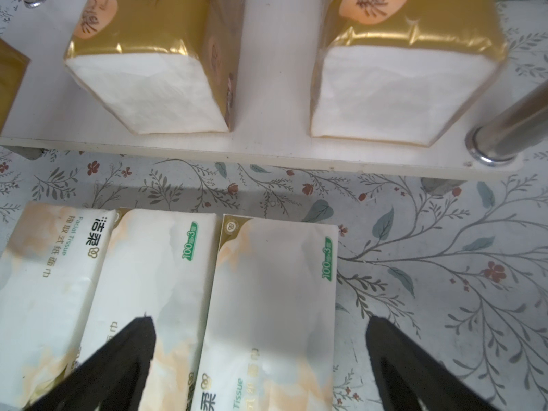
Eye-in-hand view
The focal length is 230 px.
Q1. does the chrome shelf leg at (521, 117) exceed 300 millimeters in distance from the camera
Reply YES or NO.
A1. NO.

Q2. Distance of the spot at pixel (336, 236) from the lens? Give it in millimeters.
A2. Depth: 171 millimeters.

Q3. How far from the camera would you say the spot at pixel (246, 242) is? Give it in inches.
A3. 6.6 inches.

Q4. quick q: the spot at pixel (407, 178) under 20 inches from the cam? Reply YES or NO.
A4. YES.

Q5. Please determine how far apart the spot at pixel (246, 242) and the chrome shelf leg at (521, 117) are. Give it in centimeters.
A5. Looks like 17.7 centimeters.

